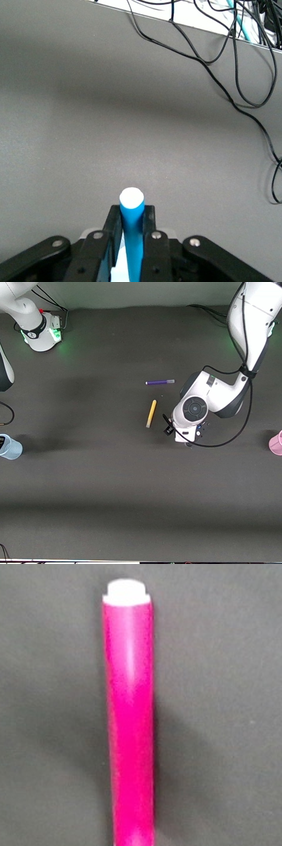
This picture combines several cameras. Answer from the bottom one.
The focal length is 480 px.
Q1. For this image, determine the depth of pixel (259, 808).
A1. roughly 17.9 centimetres

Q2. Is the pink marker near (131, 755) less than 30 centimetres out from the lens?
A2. yes

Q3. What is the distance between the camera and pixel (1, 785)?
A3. roughly 19.0 centimetres

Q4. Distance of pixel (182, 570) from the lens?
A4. roughly 15.7 centimetres

